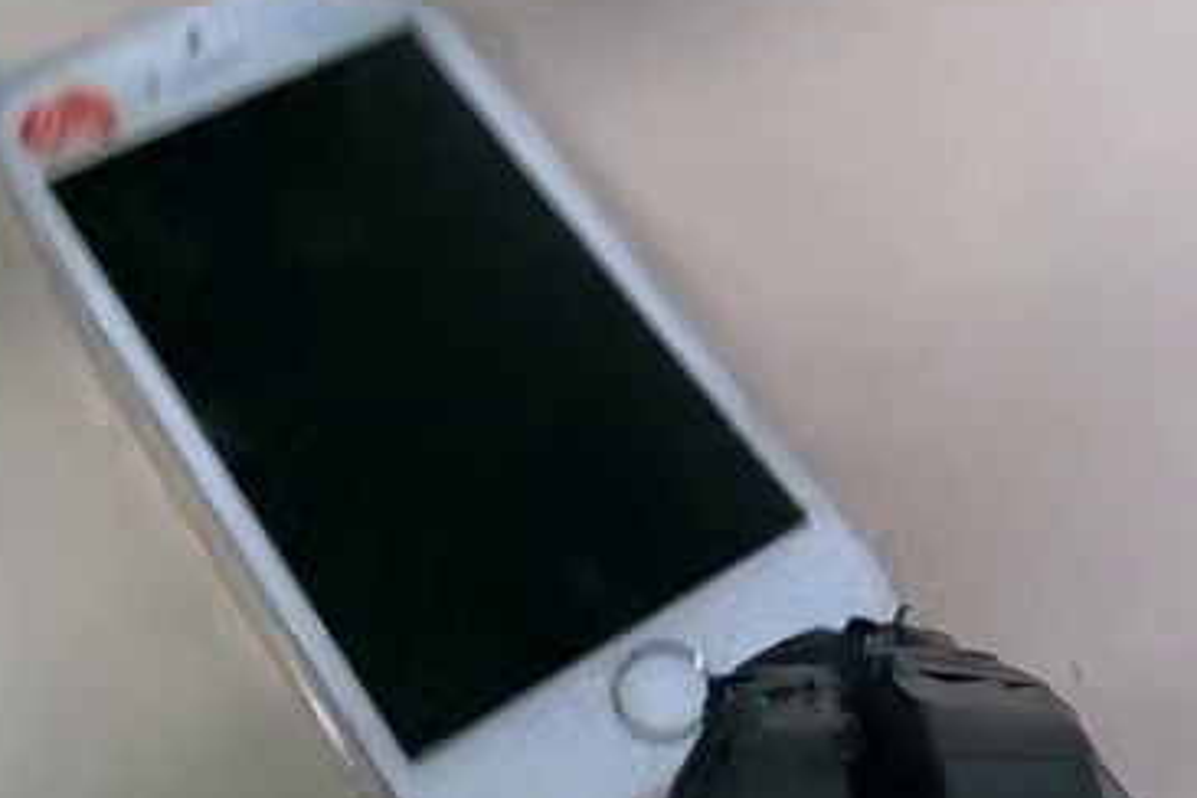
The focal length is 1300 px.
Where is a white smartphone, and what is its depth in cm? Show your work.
Pixel: (485, 485)
Opposite edges: (208, 536), (611, 222)
Span in the image = sqrt((611 - 208)^2 + (536 - 222)^2) = 511 px
Actual span: about 6.3 cm
Distance from the camera = focal length * actual span / span in the image = 1300 * 6.3 / 511 = 16.0 cm
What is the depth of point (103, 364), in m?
0.15
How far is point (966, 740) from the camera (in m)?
0.07
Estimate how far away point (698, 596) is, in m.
0.14
